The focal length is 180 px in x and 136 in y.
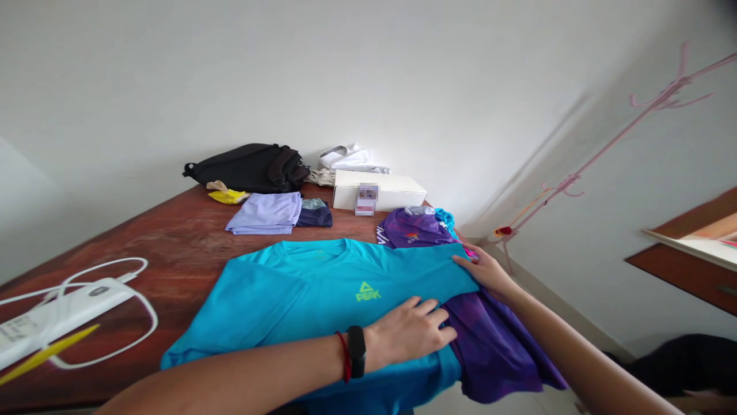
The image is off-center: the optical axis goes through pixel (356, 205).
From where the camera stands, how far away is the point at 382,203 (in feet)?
2.128

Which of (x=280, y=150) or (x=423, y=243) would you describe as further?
(x=280, y=150)

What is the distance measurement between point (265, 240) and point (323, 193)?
1.265 feet

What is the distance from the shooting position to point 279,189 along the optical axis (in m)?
0.643

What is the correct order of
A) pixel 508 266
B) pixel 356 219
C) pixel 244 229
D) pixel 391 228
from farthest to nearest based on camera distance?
pixel 508 266
pixel 356 219
pixel 391 228
pixel 244 229

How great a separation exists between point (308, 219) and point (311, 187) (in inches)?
14.27

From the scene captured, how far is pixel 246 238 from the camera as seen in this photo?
483mm

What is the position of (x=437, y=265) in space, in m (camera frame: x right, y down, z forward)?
(0.189, 0.186, 0.417)

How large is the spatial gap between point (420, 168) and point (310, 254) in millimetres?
1024

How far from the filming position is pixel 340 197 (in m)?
0.639

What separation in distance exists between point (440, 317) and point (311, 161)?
3.397 ft

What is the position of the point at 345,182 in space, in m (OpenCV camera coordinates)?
(-0.039, -0.107, 0.632)

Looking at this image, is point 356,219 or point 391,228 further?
point 356,219

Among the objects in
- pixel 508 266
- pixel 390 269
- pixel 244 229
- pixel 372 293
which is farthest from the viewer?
pixel 508 266

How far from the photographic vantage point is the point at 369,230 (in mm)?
571

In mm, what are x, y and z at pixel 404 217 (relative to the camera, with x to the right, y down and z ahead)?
(163, 54, 606)

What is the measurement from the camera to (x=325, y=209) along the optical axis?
0.626 metres

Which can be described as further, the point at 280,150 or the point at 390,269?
the point at 280,150

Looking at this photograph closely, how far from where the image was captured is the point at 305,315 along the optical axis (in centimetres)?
31.2

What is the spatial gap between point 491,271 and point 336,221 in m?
0.432

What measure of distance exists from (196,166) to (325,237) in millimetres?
621

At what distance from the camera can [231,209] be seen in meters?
0.599

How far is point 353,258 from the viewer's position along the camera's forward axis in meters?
0.448
